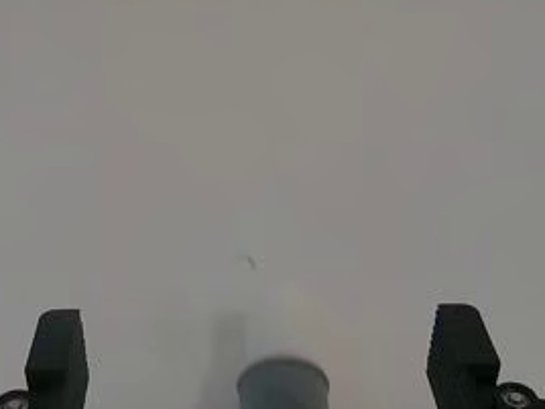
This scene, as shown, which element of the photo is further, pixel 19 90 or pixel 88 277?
pixel 19 90

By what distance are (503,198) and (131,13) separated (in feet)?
0.661

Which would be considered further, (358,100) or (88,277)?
(358,100)

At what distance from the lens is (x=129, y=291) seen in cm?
27.1

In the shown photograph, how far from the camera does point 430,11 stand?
41.5 centimetres

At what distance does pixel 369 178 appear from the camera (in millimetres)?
322

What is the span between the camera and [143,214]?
0.298m

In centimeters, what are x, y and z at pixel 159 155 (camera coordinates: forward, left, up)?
(32.2, 4.6, 1.9)

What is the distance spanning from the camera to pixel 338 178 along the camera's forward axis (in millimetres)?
320

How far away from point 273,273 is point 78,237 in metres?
0.072

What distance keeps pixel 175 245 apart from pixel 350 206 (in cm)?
6.9

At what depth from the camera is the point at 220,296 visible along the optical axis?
0.272 m

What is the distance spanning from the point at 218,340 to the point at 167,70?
0.153 m

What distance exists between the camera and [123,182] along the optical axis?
1.012 ft

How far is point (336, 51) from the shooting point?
385 millimetres

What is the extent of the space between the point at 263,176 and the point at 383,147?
5.4 centimetres

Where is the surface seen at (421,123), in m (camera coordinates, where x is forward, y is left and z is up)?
(0.349, -0.064, 0.035)

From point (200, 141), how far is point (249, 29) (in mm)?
88

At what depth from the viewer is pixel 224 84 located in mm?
360

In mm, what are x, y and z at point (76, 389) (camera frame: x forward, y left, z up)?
(162, 41, -38)
